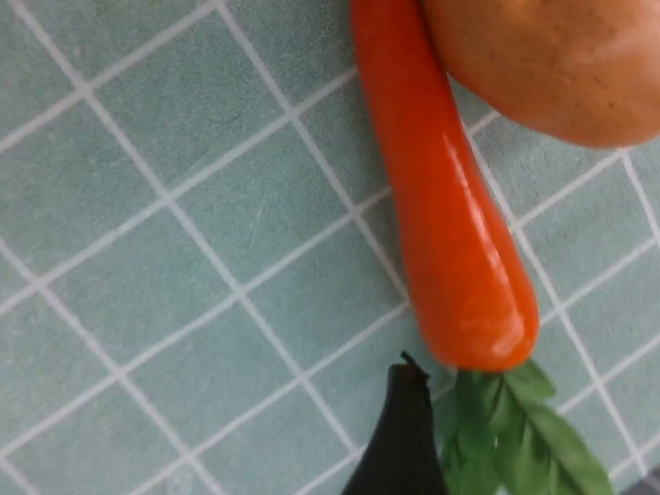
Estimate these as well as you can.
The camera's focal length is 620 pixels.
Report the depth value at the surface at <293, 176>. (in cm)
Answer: About 20.7 centimetres
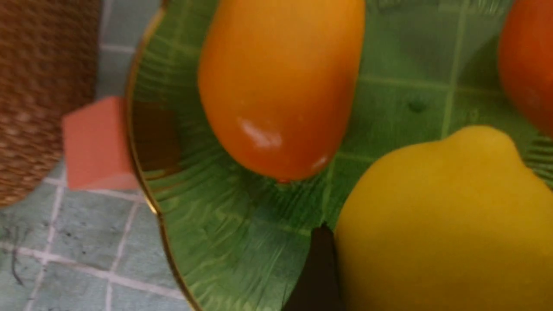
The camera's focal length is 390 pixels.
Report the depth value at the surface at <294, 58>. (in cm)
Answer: About 14.2 centimetres
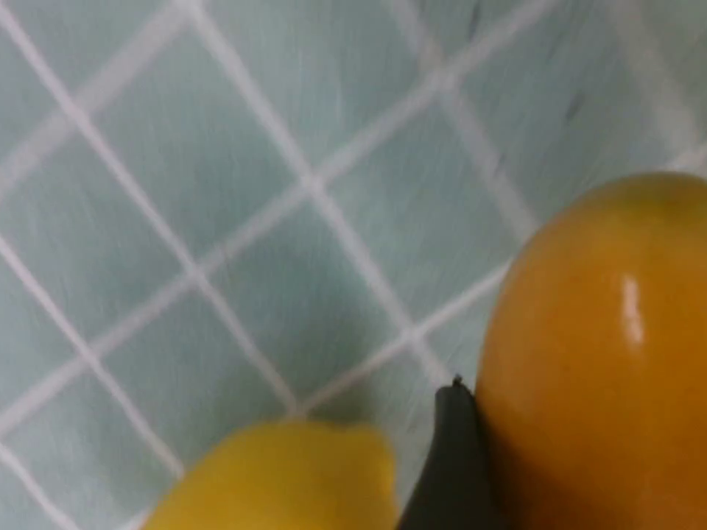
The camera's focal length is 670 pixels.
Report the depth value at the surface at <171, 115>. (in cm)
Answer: About 18.7 centimetres
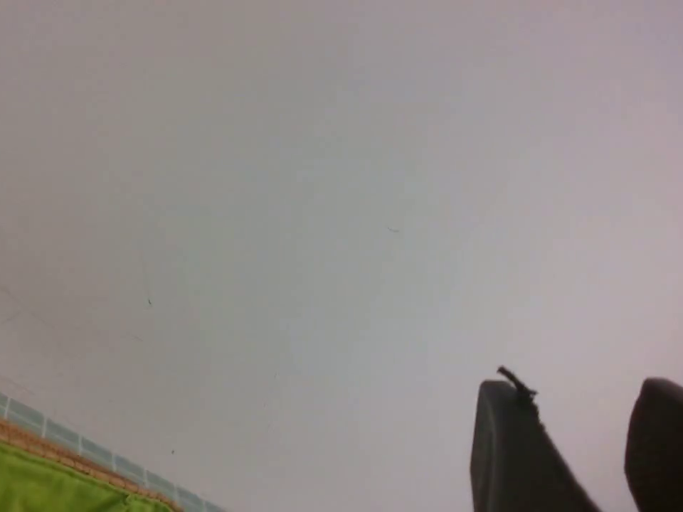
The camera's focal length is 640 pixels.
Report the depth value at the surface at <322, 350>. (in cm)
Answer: About 71.4 centimetres
